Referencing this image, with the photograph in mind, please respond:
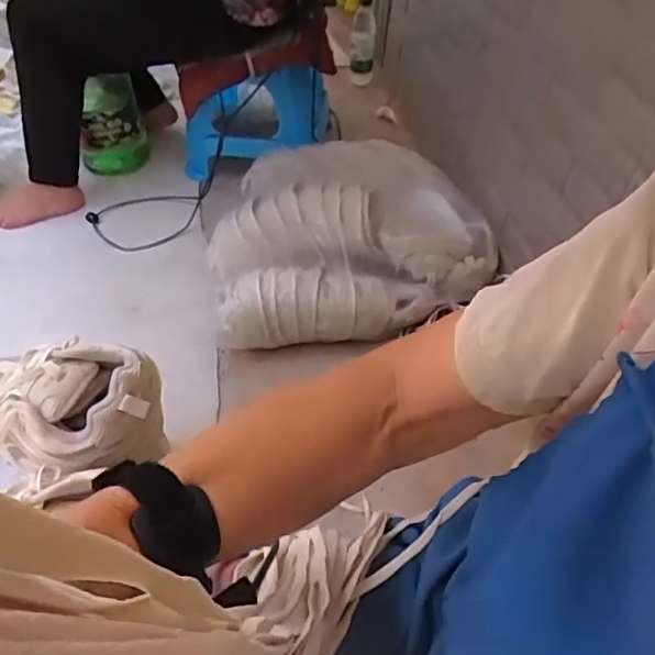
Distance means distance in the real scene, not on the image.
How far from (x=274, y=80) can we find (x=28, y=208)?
2.056ft

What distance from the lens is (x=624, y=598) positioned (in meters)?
0.232

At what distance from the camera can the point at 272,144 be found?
57.79 inches

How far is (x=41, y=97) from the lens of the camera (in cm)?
126.7

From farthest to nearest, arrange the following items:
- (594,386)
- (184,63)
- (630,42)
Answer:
(184,63) → (630,42) → (594,386)

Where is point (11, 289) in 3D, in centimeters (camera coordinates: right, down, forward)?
(-63.1, -7.6, 123.6)

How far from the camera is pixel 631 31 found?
0.866 m

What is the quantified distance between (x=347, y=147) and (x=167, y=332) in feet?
1.785

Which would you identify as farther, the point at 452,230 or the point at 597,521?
the point at 452,230

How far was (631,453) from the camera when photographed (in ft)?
0.786

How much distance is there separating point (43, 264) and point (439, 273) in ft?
2.652

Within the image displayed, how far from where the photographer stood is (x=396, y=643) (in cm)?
41.7

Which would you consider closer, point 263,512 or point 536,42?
point 263,512

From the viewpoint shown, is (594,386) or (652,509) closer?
(652,509)

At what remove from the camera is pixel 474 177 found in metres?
1.184

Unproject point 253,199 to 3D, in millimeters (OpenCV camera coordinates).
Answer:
(-148, -256, 1235)

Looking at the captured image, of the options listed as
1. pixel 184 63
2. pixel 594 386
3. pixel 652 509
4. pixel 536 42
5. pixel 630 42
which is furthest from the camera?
pixel 184 63

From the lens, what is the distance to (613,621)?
0.236 metres

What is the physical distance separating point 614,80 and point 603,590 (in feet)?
2.951

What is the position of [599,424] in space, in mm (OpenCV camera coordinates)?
(116, 41, 263)

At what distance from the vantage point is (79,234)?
4.432 feet

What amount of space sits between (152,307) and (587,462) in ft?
3.575
